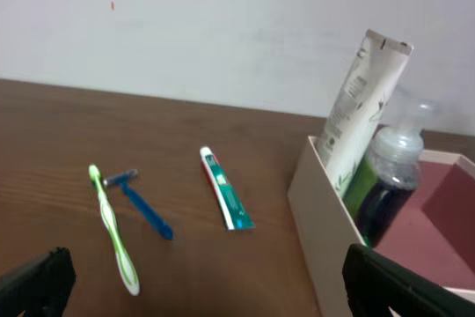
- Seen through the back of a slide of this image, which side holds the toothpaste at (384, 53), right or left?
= left
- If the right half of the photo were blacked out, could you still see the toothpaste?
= no
